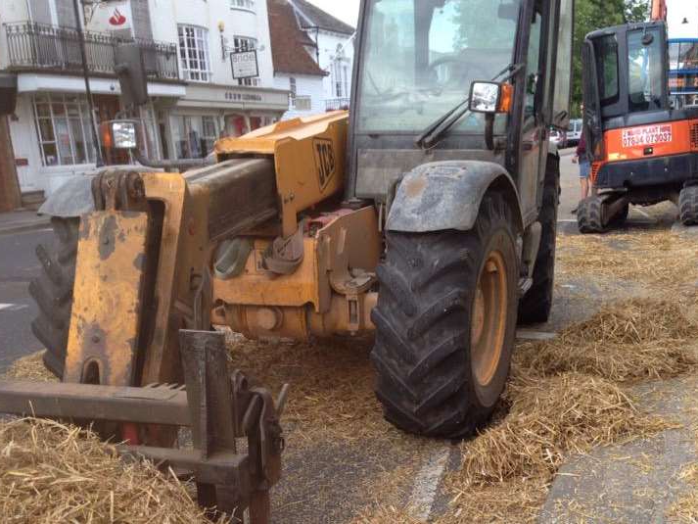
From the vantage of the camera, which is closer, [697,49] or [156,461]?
[156,461]

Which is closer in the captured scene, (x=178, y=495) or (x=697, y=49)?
(x=178, y=495)

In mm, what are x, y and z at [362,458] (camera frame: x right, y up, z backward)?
(68, -973, -3565)

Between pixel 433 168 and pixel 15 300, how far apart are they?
19.7 ft

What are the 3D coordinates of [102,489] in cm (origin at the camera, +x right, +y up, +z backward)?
(-69, -63, -201)

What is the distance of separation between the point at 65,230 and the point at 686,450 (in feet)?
9.86

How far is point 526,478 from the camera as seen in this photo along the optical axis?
3.12m

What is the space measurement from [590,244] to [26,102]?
57.3ft

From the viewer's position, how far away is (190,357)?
217 centimetres

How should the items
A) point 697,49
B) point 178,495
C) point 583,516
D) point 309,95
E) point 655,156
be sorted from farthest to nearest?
point 309,95
point 697,49
point 655,156
point 583,516
point 178,495

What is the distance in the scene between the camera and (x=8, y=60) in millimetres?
20199

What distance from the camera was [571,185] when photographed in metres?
18.7

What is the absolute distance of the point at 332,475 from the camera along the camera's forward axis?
135 inches

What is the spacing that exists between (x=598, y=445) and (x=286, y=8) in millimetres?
38745

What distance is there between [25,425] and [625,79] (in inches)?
400

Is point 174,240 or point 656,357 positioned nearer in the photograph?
point 174,240

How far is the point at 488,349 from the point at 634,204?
7.97m

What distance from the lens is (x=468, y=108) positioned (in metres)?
3.76

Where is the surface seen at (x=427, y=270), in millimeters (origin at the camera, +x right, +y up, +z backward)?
(358, -40, -3292)

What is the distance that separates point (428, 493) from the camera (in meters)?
3.16

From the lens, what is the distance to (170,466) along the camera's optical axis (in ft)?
7.46

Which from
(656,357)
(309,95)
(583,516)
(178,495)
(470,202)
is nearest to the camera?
(178,495)

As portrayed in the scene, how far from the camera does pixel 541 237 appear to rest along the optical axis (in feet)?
19.3
